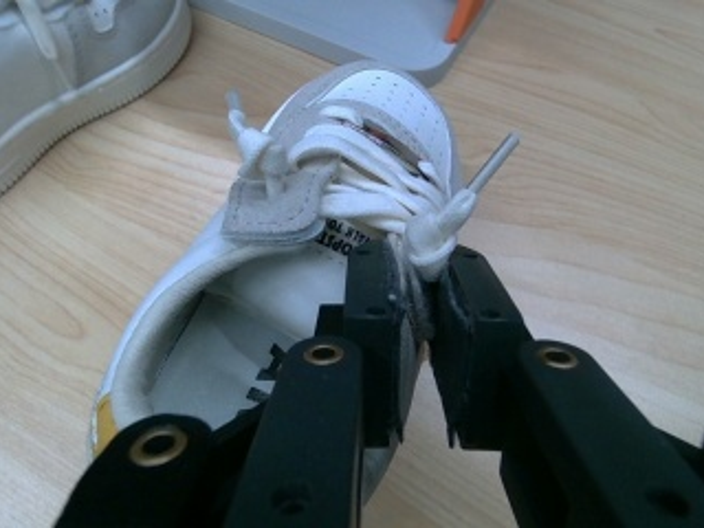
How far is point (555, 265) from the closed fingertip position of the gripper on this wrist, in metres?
0.11

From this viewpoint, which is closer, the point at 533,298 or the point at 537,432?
the point at 537,432

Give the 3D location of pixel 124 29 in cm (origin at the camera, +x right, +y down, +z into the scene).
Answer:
(-9.9, -10.2, 21.2)

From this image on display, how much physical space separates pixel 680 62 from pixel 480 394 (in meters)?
0.27

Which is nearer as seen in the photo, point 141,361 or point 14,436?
point 141,361

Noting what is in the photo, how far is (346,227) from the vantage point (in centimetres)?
11.3

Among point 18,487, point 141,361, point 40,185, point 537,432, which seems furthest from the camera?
point 40,185

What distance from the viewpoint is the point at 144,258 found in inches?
7.75

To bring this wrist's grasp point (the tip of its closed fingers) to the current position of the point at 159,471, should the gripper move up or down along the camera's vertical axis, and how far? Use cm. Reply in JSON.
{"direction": "down", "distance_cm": 1.7}

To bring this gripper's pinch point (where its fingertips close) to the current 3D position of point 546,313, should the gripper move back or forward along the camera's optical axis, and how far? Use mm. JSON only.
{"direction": "forward", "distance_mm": 76}

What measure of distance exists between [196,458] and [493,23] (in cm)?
27.8

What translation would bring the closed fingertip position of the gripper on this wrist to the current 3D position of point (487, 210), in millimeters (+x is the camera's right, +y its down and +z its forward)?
(46, -30, 96)

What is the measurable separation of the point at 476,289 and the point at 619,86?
219mm

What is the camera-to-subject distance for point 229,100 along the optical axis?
20.9 cm

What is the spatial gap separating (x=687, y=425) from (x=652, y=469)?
153 millimetres

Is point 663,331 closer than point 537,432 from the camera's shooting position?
No

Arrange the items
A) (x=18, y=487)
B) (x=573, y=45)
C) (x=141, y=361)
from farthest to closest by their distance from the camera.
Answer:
(x=573, y=45), (x=18, y=487), (x=141, y=361)

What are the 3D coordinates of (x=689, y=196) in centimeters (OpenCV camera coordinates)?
(15.6, -3.1, 21.2)

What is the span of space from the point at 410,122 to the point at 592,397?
92mm

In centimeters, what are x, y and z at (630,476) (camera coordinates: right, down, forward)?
(3.0, 2.3, 4.9)

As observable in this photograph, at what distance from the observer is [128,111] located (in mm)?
232

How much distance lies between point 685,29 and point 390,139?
253 millimetres

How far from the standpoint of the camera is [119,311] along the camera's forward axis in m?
0.19

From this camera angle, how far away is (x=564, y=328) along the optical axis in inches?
7.26

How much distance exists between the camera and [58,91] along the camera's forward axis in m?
0.20

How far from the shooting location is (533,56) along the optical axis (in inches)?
9.92

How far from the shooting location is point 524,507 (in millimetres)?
70
